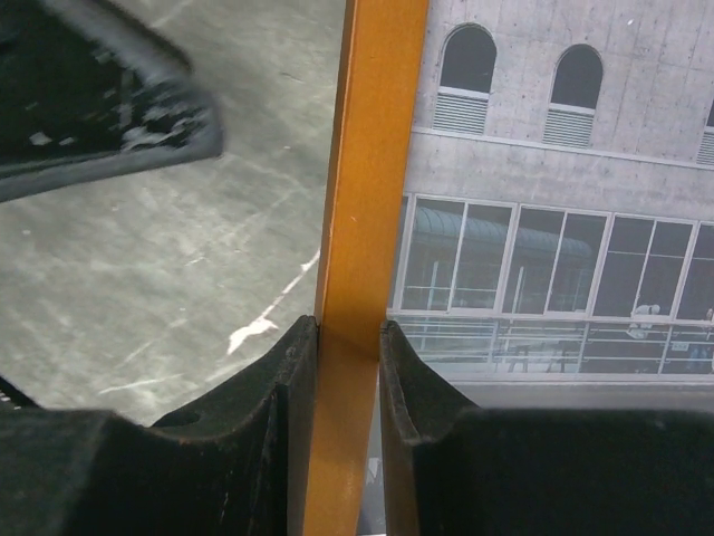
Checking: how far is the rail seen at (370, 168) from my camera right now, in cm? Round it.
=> Approximately 13 cm.
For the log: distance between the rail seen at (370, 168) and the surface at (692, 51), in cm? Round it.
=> Approximately 11 cm.
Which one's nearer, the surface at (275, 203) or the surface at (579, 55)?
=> The surface at (579, 55).
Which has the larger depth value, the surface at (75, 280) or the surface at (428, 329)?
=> The surface at (75, 280).
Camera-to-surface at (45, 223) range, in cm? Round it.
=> Approximately 26 cm.
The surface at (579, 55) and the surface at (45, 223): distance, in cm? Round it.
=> Approximately 26 cm.
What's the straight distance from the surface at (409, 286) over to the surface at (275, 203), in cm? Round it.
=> Approximately 12 cm.
